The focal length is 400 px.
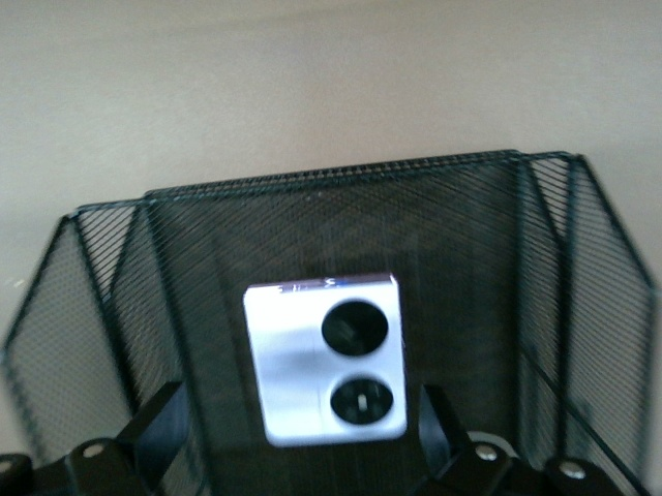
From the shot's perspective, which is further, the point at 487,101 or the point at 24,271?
the point at 24,271

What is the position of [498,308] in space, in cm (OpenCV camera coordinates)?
(11.3, 4.0, 27.4)

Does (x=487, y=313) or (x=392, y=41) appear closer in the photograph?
(x=392, y=41)

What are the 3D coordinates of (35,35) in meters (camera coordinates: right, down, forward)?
(-0.183, -0.132, 0.244)

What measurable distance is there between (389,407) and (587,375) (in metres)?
0.099

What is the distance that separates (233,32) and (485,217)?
19.4cm

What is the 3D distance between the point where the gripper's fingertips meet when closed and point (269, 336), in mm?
41

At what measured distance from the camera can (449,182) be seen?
0.253m

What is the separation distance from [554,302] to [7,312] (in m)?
0.367

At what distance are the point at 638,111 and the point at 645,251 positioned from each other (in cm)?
9.1

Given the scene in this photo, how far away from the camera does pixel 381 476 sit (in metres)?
0.309

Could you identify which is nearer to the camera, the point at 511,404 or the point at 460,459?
the point at 460,459

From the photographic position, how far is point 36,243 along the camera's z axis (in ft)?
0.905

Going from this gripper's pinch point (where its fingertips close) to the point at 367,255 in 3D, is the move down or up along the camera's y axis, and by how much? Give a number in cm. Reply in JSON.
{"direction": "up", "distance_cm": 5.6}

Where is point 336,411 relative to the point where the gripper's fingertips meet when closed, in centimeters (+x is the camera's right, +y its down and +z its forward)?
(1.2, 2.2, 3.7)

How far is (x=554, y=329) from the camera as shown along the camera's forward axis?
0.224 meters

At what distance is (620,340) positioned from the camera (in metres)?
0.168

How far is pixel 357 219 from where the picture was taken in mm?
261

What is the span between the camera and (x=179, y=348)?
28.4cm

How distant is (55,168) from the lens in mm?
263

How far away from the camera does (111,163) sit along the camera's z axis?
0.856ft

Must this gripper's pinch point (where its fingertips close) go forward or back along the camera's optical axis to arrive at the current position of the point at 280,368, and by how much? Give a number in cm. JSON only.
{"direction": "forward", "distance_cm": 3.4}

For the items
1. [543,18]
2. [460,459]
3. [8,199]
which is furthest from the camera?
[8,199]

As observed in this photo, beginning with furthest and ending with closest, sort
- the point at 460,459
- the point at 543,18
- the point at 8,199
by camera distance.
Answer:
the point at 8,199 > the point at 543,18 > the point at 460,459

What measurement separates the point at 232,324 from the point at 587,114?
10.57 inches

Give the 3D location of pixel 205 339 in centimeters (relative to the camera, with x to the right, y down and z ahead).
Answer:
(-9.2, 6.4, 28.5)
